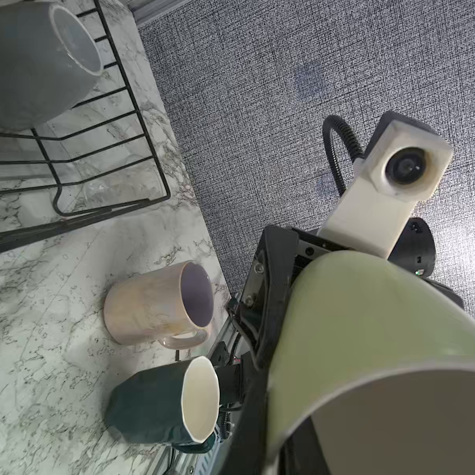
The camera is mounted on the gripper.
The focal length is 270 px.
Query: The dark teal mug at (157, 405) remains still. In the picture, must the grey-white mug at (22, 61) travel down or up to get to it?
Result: down
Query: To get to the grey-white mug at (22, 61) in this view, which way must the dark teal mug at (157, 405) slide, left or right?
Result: left
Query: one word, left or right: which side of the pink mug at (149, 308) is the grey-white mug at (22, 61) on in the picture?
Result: left
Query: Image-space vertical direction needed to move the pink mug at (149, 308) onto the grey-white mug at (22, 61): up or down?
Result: up
